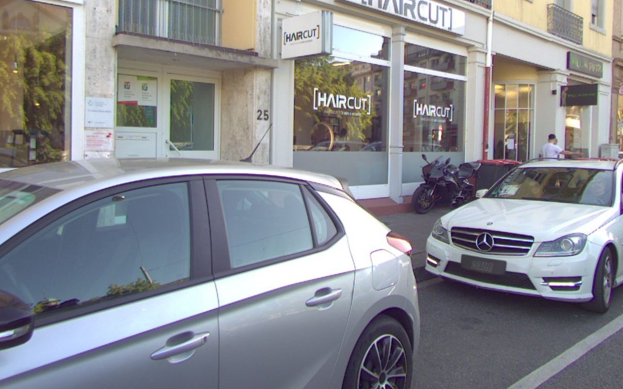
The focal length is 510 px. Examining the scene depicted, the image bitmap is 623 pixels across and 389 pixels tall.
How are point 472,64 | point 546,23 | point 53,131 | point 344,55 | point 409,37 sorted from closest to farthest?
point 53,131, point 344,55, point 409,37, point 472,64, point 546,23

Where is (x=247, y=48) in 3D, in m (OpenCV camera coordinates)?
(-0.92, -2.01, 7.13)

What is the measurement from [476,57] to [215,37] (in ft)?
22.3

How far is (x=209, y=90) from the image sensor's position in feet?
27.9

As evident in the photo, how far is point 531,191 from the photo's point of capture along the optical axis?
7.25 meters

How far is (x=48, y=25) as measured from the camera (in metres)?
6.90

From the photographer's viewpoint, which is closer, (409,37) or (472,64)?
(409,37)

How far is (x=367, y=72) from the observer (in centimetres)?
1016

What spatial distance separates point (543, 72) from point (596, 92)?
3704 millimetres

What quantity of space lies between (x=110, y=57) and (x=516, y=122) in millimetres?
14570

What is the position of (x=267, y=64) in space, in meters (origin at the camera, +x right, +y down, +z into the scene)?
(-0.68, -1.92, 7.66)

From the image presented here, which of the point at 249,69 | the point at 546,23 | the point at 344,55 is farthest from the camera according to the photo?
the point at 546,23

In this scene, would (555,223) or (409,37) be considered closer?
(555,223)

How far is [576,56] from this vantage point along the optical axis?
1595 cm

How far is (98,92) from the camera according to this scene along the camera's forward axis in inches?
233

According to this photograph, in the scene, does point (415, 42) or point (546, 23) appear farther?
point (546, 23)

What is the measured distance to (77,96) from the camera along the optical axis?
5.80 m

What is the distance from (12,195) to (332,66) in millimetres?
14793

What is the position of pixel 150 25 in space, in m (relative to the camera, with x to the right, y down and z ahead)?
(-2.35, -2.36, 7.12)

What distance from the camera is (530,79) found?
15473mm

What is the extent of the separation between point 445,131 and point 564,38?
478cm

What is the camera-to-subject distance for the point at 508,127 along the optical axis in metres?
17.9

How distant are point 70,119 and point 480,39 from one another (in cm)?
957
